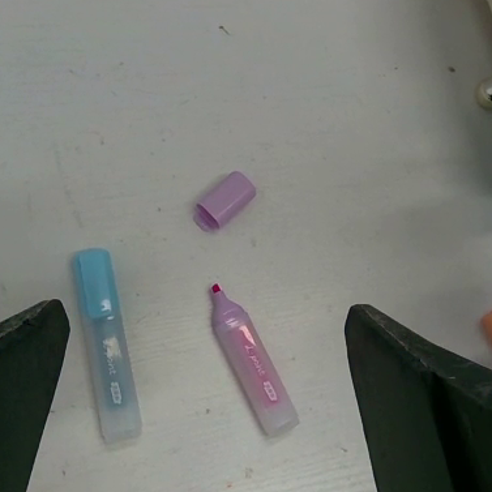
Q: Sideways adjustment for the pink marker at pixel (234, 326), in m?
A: right: 0.012
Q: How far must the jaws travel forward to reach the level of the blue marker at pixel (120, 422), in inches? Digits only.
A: 1.3
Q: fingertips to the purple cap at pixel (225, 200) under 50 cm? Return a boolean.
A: true
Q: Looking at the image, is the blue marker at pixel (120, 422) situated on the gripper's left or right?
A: left
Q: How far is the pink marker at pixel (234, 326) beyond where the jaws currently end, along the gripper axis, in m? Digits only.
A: 0.092
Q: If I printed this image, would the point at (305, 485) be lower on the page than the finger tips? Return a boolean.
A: true
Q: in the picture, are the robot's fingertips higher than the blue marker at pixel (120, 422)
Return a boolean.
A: true
